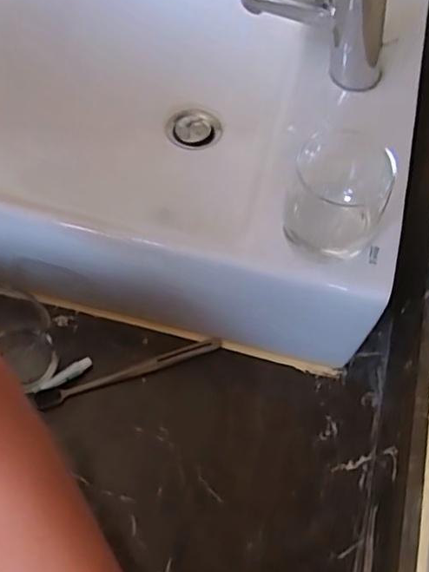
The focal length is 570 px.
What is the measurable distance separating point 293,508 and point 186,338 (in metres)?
0.19

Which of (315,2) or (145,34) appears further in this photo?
(145,34)

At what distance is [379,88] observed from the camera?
0.57m

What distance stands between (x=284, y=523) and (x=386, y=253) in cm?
24.2

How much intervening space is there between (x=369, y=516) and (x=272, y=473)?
91mm

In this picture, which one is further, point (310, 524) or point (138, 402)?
point (138, 402)

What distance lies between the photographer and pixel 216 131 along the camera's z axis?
0.66 m

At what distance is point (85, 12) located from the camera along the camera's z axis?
92.3cm

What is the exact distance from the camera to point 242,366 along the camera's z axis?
1.796 ft

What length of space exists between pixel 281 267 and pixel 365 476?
0.682 ft

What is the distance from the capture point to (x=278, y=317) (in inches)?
19.66

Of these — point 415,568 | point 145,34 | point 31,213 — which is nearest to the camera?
point 415,568

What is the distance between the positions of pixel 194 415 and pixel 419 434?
0.20 m

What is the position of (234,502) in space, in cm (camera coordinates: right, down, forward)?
(1.8, 19.2, 47.7)

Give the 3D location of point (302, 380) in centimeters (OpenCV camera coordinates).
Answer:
(8.5, 9.4, 54.3)

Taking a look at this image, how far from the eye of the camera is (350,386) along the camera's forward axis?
1.780 ft

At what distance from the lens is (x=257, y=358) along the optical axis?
0.55 metres

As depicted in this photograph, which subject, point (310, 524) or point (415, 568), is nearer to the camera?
point (415, 568)

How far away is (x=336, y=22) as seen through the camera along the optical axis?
0.52 metres

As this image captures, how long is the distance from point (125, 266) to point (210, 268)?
3.03 inches

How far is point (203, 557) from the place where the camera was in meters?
0.45

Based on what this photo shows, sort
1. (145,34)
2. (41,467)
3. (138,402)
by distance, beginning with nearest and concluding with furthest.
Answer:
(41,467) < (138,402) < (145,34)

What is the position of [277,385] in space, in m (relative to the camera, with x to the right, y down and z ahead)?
(0.061, 0.099, 0.540)
